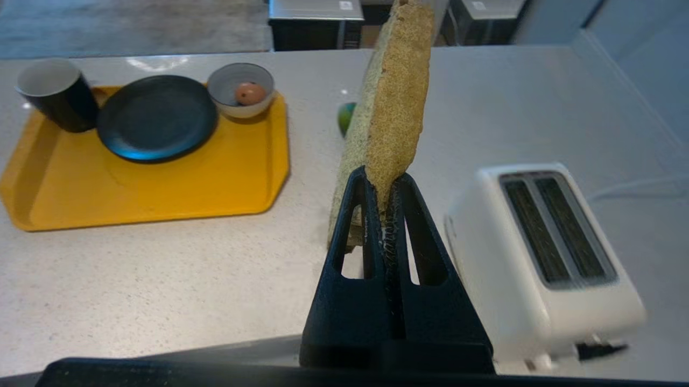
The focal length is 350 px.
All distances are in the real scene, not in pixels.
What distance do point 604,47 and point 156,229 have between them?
1030 mm

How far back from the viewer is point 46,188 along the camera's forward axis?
547 mm

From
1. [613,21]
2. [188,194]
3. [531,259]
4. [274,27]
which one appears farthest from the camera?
[274,27]

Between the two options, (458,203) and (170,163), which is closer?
(458,203)

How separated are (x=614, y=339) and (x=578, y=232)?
4.64 inches

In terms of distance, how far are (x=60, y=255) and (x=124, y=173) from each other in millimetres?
152

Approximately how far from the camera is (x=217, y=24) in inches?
83.09

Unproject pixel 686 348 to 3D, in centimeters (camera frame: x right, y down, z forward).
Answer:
(50.6, 22.9, 50.3)

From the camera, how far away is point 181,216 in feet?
1.745

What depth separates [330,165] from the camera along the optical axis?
0.617 meters

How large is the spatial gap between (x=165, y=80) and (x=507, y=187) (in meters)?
0.630

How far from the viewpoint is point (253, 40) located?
2.074 metres

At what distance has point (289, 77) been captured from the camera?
722 mm

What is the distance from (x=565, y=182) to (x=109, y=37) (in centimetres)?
243.2

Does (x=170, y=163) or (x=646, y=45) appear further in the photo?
(x=646, y=45)

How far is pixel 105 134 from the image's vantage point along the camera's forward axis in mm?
587

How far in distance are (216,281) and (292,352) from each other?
0.148m

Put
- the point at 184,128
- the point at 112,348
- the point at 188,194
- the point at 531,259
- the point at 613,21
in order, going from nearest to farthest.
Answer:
the point at 531,259, the point at 112,348, the point at 188,194, the point at 184,128, the point at 613,21

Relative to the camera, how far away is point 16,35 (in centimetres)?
193.7

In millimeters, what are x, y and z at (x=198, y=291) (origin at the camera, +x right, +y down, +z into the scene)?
(-209, 137, 487)

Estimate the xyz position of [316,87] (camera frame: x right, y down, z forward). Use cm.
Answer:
(-6.1, -22.3, 71.5)

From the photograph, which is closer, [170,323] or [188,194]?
[170,323]

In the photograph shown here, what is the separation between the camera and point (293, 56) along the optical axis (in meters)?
0.756
